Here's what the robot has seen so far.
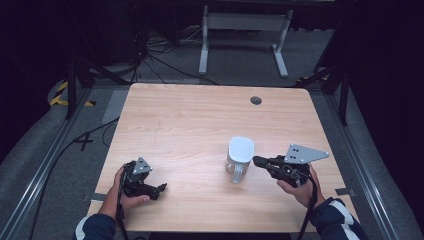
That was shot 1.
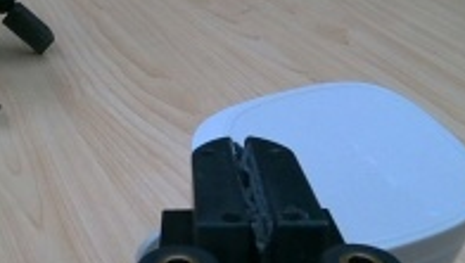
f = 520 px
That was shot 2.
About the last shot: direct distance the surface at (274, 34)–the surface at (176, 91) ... 0.121 m
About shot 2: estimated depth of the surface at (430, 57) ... 0.445 m
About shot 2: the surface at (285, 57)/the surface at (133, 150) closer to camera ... the surface at (133, 150)
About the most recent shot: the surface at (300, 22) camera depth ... 0.483 m
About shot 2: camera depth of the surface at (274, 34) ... 0.463 m
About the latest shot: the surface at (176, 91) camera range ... 0.388 m
